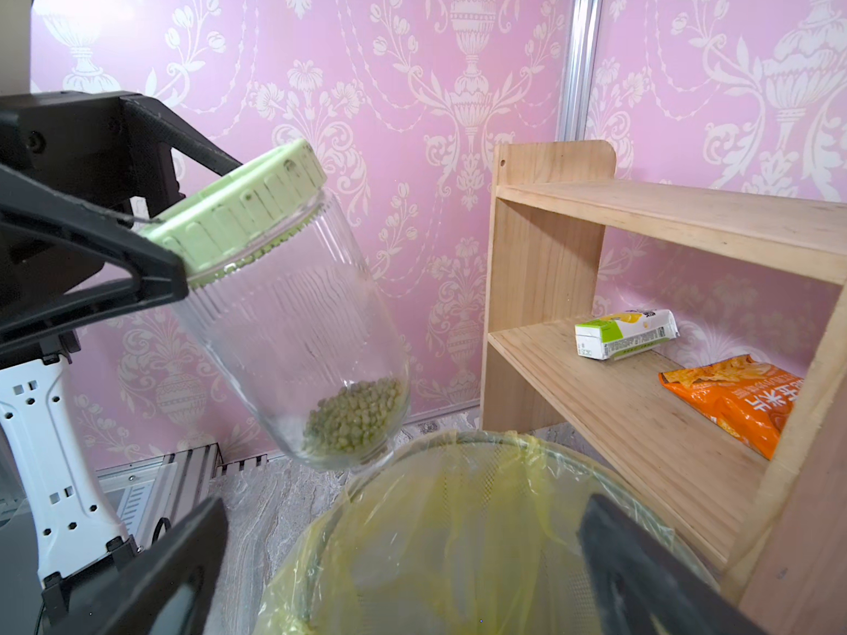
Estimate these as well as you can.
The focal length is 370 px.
**Question:** Which sits closer to the camera, the orange snack bag or the pale-green lid, in this frame?
**Answer:** The pale-green lid.

**Question:** How long is the small carton?
**Answer:** 14.8 cm.

**Question:** In this picture, how far from the camera is the small carton?
**Answer:** 49.7 cm.

